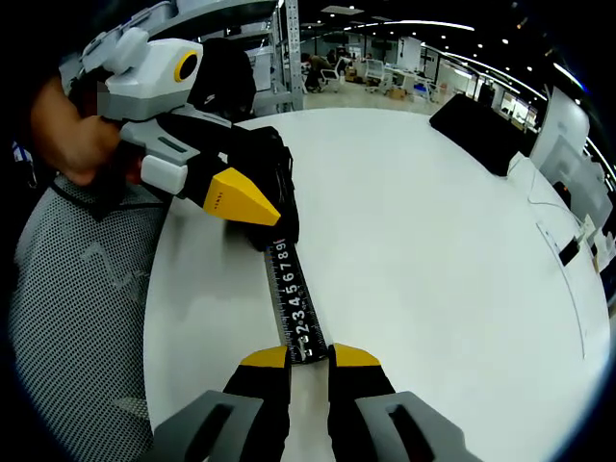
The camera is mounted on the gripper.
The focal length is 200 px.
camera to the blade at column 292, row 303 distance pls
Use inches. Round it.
Roughly 5 inches
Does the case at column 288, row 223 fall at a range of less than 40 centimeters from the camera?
Yep
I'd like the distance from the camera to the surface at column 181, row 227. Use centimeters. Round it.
Roughly 19 centimeters
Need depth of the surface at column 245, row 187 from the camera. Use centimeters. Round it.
Roughly 13 centimeters
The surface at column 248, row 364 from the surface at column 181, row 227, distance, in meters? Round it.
Roughly 0.17 meters
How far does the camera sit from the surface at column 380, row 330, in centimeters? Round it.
Roughly 12 centimeters
